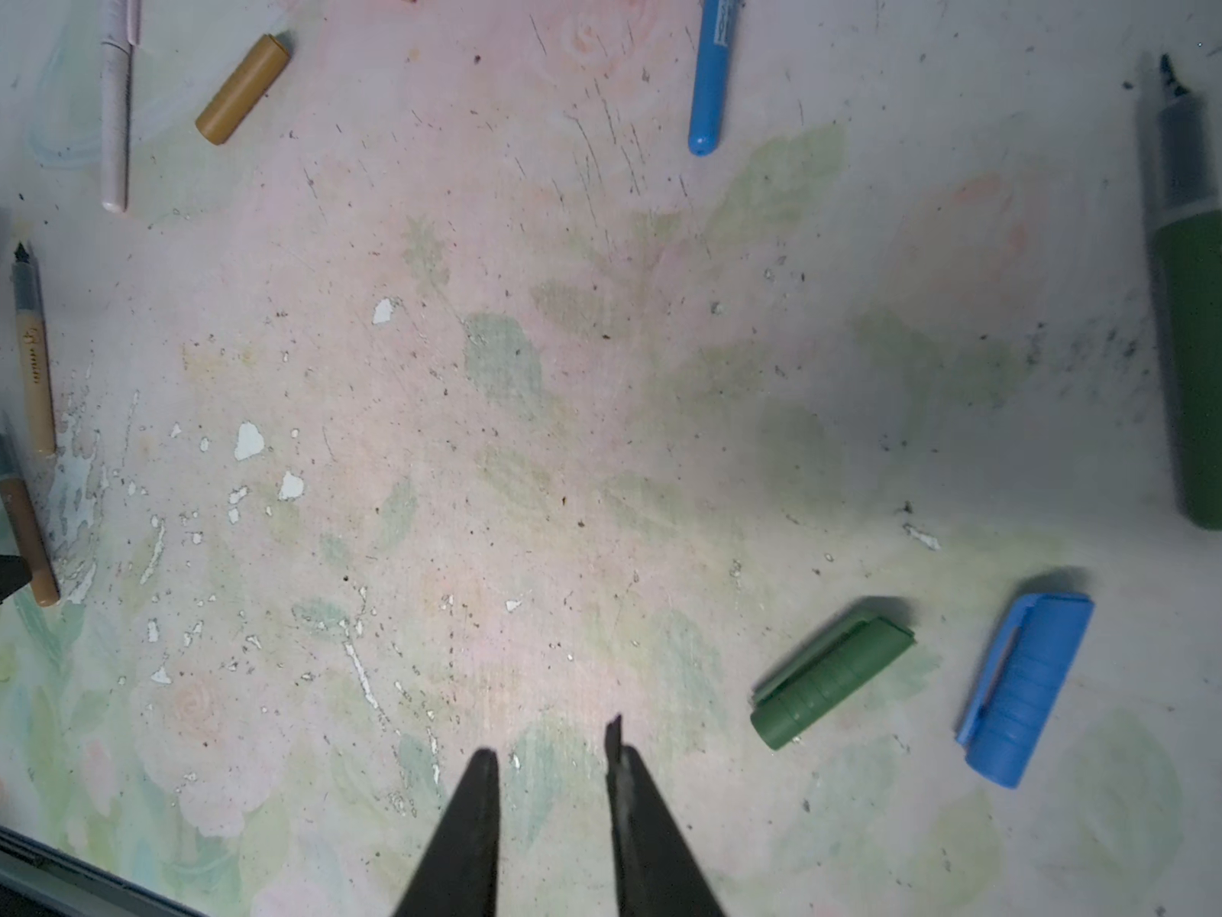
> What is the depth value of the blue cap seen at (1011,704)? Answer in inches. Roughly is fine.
The blue cap seen at (1011,704) lies at roughly 6 inches from the camera.
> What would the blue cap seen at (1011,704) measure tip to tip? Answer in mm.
Judging from the image, the blue cap seen at (1011,704) is about 56 millimeters long.
